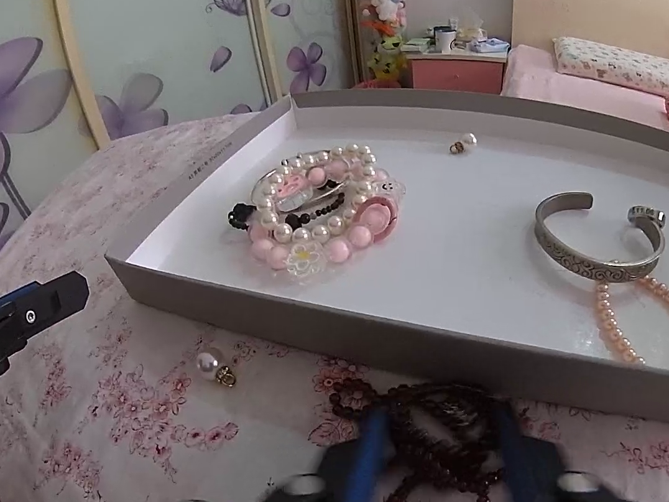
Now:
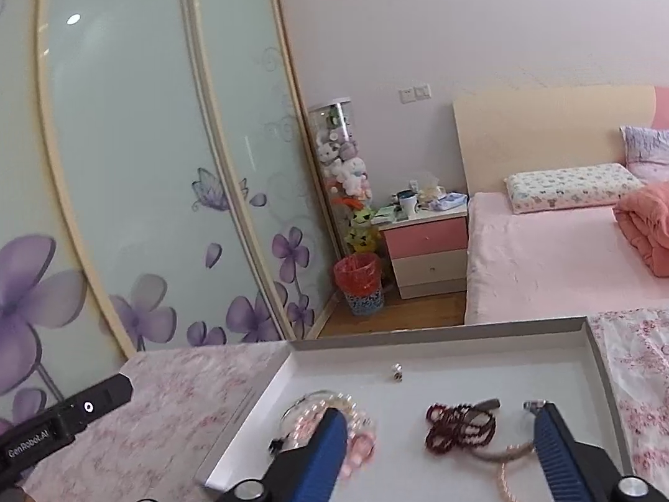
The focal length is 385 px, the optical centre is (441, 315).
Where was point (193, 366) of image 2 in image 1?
[165, 140]
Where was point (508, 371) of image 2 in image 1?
[596, 173]
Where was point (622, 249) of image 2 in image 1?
hidden
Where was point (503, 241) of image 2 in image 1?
[543, 93]
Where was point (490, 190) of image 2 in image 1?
[535, 45]
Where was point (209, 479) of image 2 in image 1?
[133, 257]
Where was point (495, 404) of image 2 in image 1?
[586, 200]
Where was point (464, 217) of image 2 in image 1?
[502, 63]
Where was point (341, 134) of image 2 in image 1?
out of view
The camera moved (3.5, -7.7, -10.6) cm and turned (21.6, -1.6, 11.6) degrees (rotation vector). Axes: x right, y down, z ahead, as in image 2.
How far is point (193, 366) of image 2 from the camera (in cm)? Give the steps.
In image 1: (165, 140)
Lens distortion: too large to triangulate
Depth ≈ 48.7 cm
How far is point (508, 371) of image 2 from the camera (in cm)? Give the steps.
In image 1: (596, 173)
Lens distortion: too large to triangulate
Depth ≈ 35.7 cm
